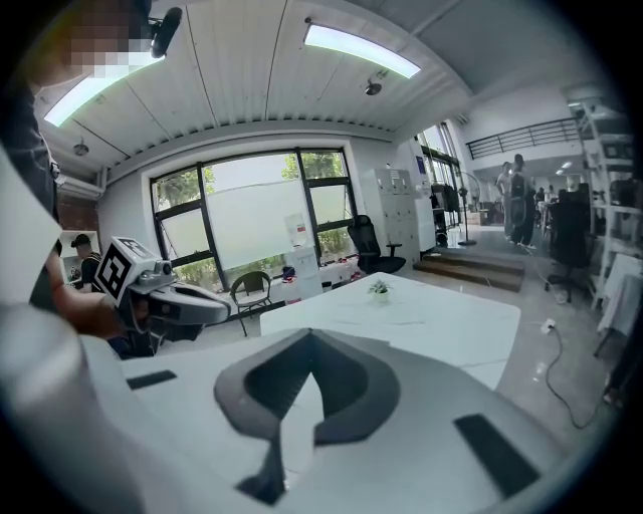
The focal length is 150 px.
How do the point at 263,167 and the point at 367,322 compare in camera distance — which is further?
the point at 263,167

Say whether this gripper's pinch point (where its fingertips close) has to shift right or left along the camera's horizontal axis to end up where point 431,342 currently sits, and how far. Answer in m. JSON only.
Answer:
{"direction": "right", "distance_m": 0.305}

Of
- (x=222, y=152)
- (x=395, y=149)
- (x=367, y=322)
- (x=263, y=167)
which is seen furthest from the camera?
(x=395, y=149)

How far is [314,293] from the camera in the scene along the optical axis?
7.098ft

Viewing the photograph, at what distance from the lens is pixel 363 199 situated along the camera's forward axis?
8.493 ft

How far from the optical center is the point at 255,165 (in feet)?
7.50

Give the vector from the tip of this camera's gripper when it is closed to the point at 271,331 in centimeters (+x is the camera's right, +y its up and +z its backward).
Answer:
(-14.6, -22.6, -40.5)

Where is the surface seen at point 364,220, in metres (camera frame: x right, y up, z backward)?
(0.764, 0.535, -2.198)

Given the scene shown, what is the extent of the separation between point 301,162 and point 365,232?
167.4 centimetres

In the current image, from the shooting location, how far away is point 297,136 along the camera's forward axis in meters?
2.12

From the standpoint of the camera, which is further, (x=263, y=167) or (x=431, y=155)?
(x=431, y=155)

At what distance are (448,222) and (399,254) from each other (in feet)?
9.44

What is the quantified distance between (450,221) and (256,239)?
523.3 centimetres

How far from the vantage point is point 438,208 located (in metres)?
3.04

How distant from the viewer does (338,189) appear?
2.82 metres

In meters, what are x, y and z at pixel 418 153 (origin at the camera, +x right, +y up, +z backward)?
(2.749, 2.695, -3.061)

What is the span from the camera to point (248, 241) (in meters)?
2.38

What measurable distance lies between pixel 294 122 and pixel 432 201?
11.967ft

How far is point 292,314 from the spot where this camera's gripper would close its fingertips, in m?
0.55

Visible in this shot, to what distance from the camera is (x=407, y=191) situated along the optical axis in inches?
94.17

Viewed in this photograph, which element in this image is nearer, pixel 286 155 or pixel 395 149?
pixel 286 155

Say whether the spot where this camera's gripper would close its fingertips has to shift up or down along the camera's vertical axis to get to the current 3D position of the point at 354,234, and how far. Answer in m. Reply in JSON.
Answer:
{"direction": "up", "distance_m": 0.358}

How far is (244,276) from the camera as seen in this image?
201.3 cm

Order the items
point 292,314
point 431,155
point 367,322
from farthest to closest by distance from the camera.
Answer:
point 431,155 → point 292,314 → point 367,322

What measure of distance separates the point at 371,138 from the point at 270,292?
347.5cm

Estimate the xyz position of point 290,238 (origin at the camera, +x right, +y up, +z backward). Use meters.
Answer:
(-0.320, 0.242, -2.104)

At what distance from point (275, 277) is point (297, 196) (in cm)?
148.0
